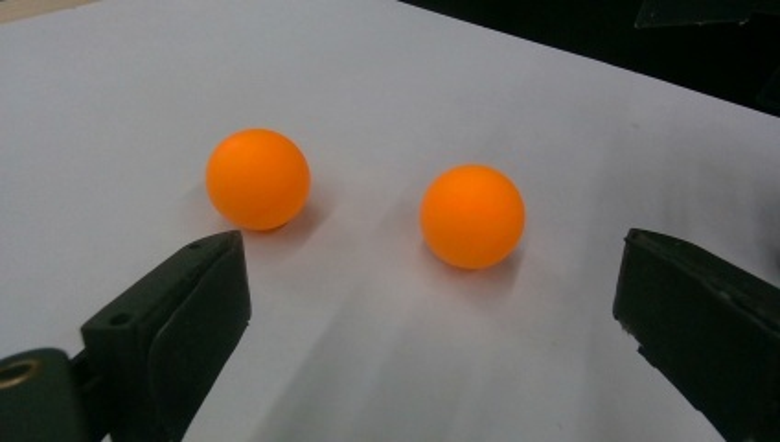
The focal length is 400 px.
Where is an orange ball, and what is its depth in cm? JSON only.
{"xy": [258, 179], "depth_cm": 14.4}
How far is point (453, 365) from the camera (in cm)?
13.7
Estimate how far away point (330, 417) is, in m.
0.121
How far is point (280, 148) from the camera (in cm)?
15.1
